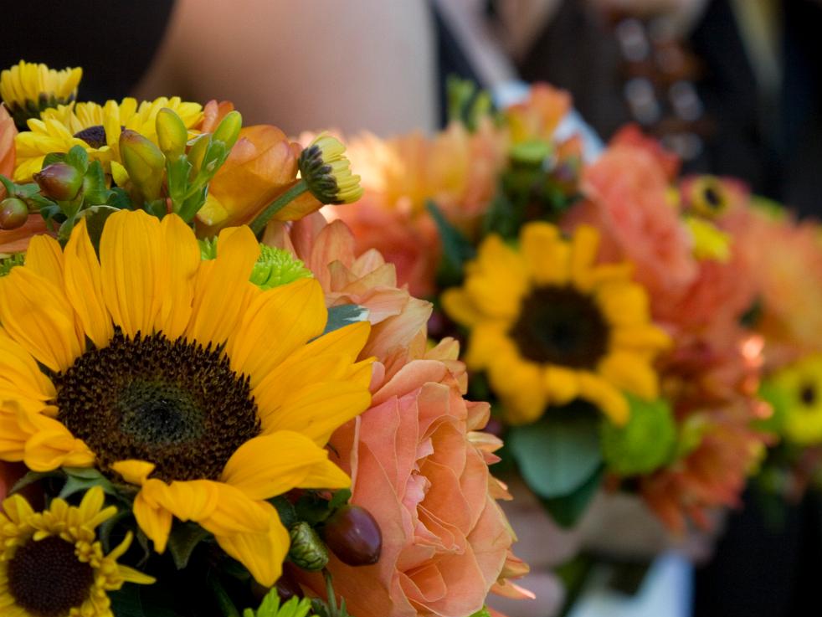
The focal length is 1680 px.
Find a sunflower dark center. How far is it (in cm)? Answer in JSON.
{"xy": [159, 404], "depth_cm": 46.8}
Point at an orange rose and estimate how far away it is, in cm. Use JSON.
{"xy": [638, 224], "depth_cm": 73.0}
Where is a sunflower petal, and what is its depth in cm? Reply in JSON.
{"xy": [280, 466], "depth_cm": 45.1}
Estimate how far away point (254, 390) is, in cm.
47.3
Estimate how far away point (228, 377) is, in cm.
47.4
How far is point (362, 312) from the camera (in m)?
0.494
